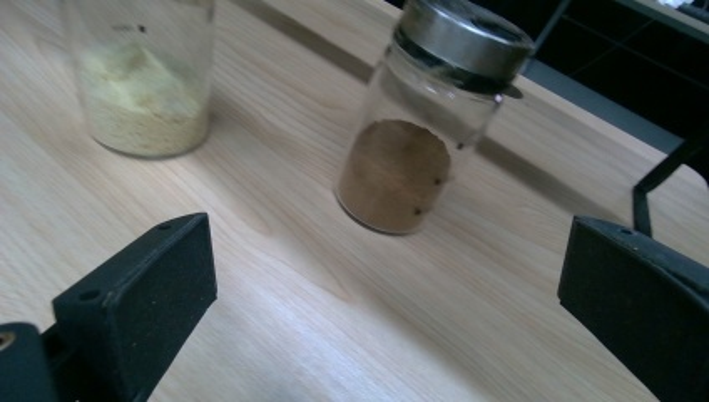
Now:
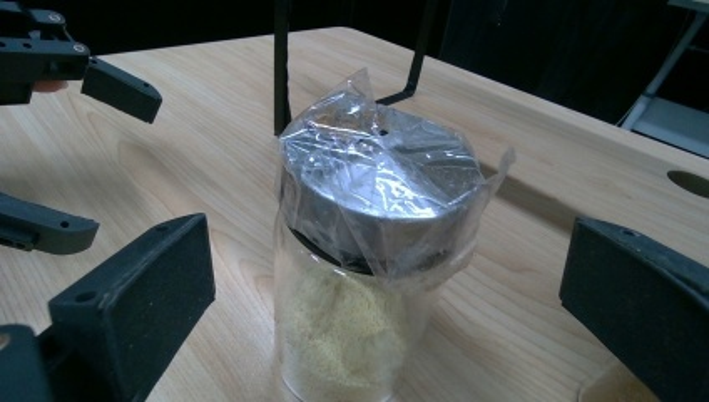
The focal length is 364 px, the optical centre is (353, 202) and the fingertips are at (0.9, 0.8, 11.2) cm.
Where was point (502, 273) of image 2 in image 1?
[315, 106]
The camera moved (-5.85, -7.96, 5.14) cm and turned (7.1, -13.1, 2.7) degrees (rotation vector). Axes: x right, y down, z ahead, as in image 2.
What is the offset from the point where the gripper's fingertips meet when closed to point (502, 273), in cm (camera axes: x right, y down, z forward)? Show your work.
Match in image 1: (315, 106)
Lens distortion: small
With the camera's turn undone = (315, 106) rotated by (-7.1, 13.1, -2.7) degrees = (395, 153)
Shift in y = 153 − 273 = -120 px
Pixels from centre = 153 − 202 = -49 px
Depth = (focal length × move down − pixels from centre × move ahead) / shift = (364 × (-7.96) − (-49) × 5.14) / (-120) = (-2897.44 − (-251.86)) / (-120) = -2645.58 / (-120) = 22.0 cm
Right of the camera = (x − centre x) × depth / focal length = (502 − 353) × 22.0 / 364 = 9.0 cm
Down from the camera = (y − centre y) × depth / focal length = (273 − 202) × 22.0 / 364 = 4.3 cm
From the fingertips = (right, down, depth) − fingertips = (9.0, 4.3, 22.0) − (0.9, 0.8, 11.2) = (8.1, 3.5, 10.8) cm
If I closed now, would that point be between the fingertips? no
